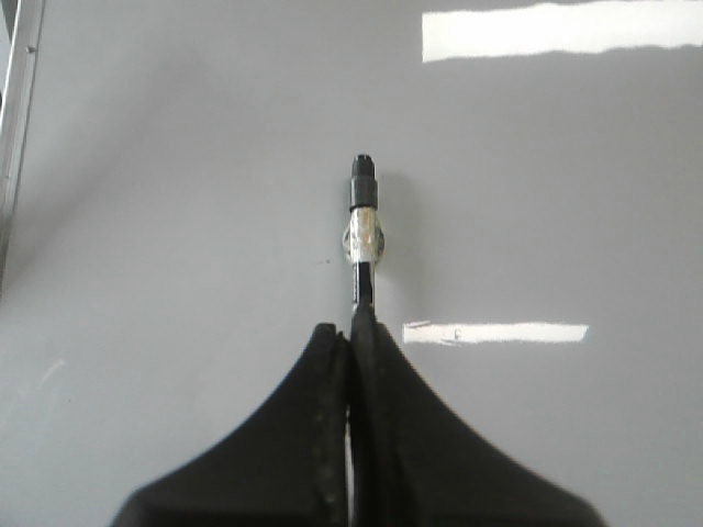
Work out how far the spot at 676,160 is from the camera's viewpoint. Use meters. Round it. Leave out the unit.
0.40

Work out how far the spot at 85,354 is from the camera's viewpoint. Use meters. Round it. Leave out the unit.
0.38

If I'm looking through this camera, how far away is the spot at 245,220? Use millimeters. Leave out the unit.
398

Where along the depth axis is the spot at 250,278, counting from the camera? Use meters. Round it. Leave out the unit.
0.39

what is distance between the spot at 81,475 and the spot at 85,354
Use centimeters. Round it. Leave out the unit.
8

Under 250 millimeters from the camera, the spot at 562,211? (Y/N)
N

